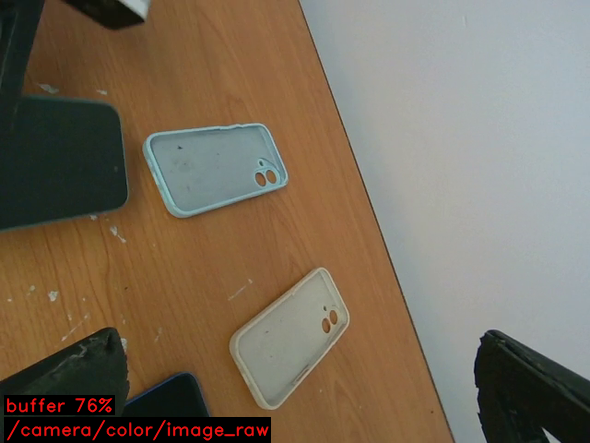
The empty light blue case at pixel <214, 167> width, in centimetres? 7.9
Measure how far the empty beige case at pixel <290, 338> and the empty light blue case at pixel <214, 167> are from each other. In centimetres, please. 18.1
